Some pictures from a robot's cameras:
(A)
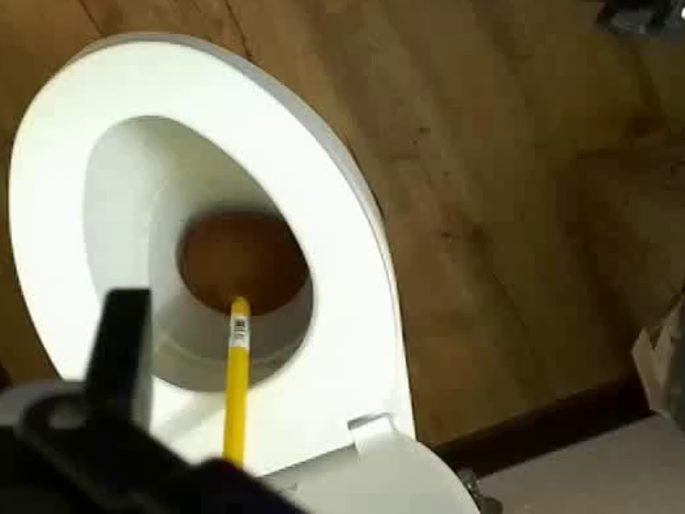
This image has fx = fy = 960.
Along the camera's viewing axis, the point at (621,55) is 4 ft out.
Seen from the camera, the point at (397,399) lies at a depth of 3 ft.
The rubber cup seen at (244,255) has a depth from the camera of 4 ft.
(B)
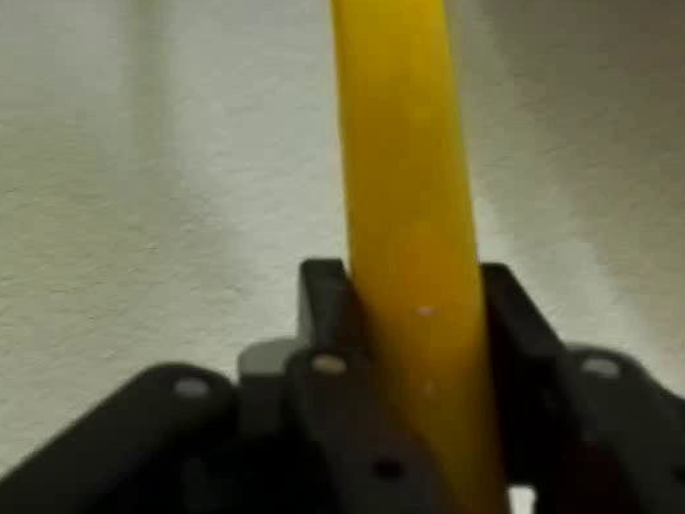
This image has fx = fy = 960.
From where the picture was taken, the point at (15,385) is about 2 ft away.
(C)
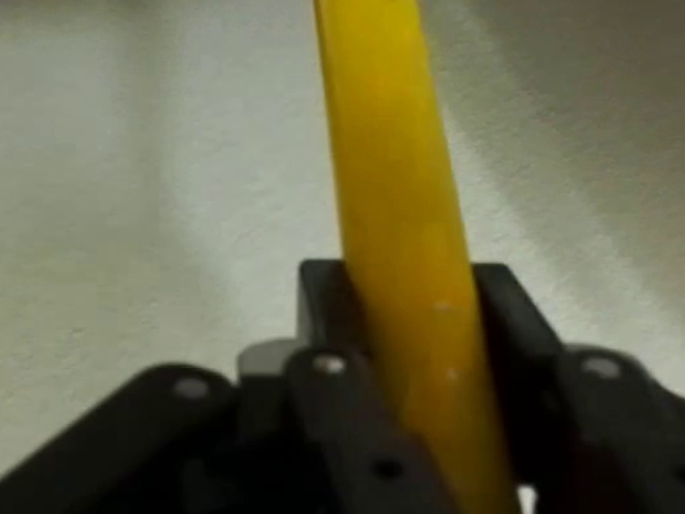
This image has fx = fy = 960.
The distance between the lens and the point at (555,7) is 3 ft.
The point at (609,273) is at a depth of 2 ft.
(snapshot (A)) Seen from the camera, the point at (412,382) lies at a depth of 5 ft.
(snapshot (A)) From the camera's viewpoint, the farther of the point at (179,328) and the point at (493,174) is the point at (493,174).
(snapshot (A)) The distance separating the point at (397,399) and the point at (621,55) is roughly 2 ft.
